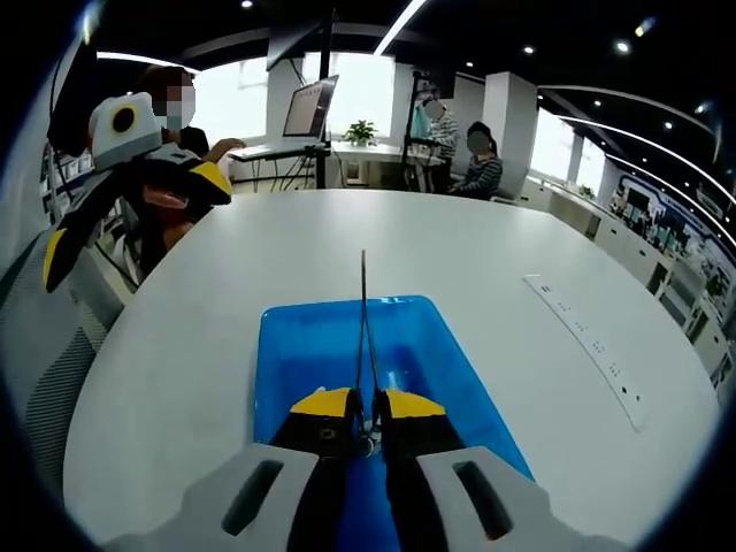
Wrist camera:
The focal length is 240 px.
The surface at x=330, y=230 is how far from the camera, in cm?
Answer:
39.6 centimetres
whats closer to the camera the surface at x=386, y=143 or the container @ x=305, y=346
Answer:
the container @ x=305, y=346
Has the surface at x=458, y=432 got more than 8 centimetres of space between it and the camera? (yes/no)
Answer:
yes
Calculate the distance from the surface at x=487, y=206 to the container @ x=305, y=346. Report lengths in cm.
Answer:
69.8 centimetres
